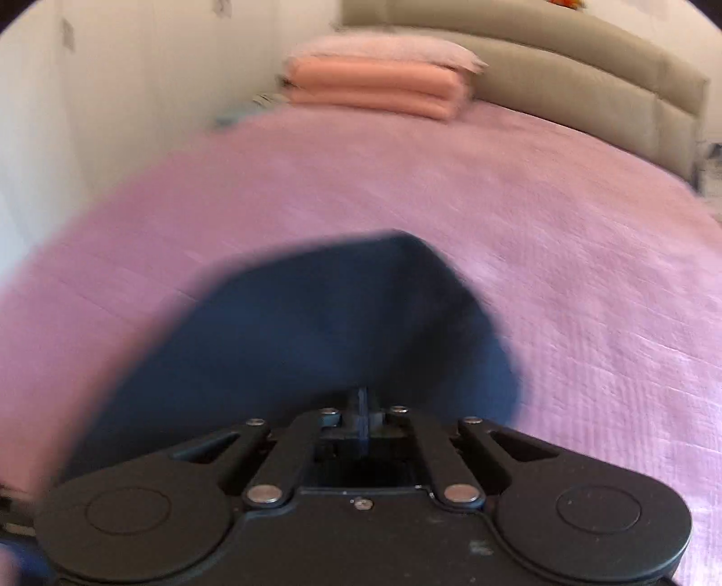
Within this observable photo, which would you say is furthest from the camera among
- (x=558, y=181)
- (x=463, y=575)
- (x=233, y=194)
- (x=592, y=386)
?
(x=558, y=181)

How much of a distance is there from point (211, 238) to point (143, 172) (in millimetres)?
444

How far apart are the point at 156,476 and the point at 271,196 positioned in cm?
43.4

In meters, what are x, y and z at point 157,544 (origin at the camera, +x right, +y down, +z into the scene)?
(-0.032, 0.036, 0.036)

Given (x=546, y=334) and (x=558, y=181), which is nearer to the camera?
(x=546, y=334)

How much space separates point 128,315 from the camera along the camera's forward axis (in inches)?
10.24

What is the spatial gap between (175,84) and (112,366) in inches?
62.35

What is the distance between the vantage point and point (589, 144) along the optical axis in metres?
0.921

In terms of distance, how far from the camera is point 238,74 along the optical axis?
1.415 m

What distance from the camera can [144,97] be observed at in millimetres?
1003

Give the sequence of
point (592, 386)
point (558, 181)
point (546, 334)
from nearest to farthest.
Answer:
point (592, 386), point (546, 334), point (558, 181)

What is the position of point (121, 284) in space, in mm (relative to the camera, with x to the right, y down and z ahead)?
(-259, -32, 293)

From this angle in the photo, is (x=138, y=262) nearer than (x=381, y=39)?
Yes

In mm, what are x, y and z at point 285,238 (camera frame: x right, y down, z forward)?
(-84, -82, 350)

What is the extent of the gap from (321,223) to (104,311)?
0.844ft

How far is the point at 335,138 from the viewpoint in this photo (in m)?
0.663

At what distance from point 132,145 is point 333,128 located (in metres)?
1.031

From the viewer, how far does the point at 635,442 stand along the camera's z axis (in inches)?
6.76

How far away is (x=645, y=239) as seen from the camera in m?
0.403

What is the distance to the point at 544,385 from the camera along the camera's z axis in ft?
0.710

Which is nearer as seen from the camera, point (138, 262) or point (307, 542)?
point (307, 542)

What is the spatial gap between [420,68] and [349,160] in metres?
0.623

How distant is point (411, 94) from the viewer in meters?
0.900
